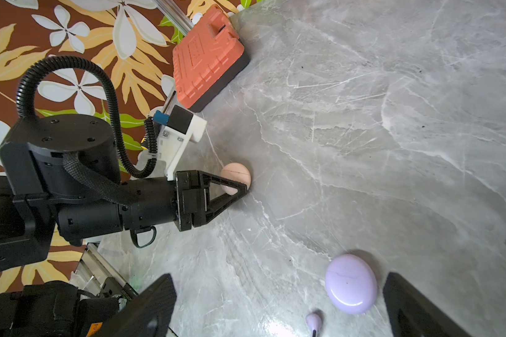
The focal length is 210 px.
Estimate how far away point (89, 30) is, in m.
0.558
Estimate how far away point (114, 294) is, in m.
0.415
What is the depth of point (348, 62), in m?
0.326
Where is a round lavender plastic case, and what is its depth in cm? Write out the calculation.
Position in the image: (351, 284)
Opposite edges: (325, 283), (377, 283)
Apparent span = 377 - 325 = 52 px
Physical span ≈ 4.8 cm
Distance from the camera = focal length × physical span / apparent span = 210 × 4.8 / 52 = 19.4 cm
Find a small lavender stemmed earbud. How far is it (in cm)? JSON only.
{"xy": [313, 330], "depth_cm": 20.9}
